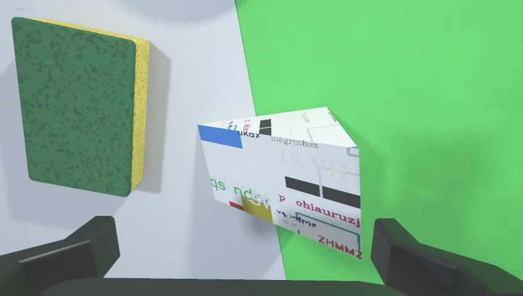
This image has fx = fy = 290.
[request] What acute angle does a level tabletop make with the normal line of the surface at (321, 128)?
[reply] Around 0°
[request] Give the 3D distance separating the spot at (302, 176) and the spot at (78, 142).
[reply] Around 6 inches
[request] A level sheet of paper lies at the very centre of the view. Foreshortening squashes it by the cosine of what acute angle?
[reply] Around 22°
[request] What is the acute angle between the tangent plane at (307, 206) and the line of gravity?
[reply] Around 49°
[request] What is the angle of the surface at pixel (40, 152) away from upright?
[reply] Around 90°
